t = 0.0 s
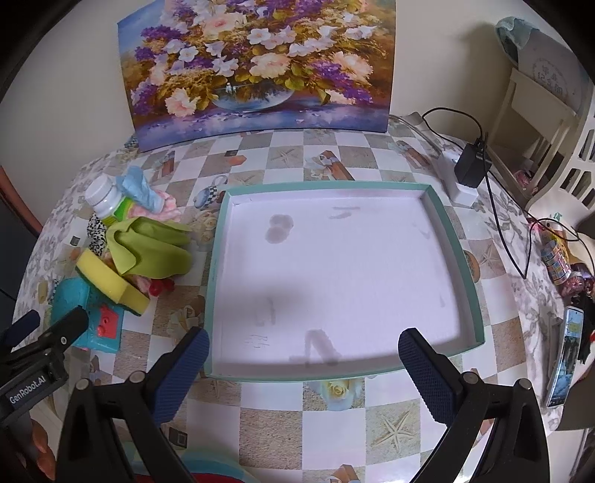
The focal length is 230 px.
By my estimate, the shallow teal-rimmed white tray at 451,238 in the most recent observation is 25 cm from the camera.
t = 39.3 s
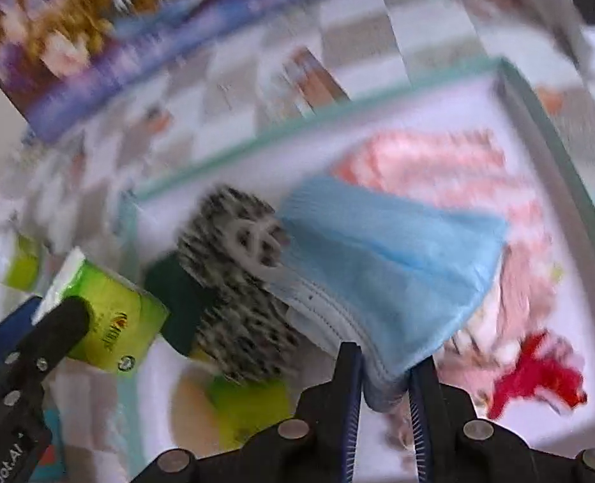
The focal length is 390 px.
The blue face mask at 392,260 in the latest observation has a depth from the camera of 12 cm.
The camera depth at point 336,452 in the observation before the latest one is 16 cm.
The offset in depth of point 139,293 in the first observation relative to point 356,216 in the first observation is -8 cm.
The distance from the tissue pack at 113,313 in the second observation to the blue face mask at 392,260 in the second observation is 14 cm.
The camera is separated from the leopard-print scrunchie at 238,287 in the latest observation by 19 cm.
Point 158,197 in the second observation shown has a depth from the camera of 30 cm.
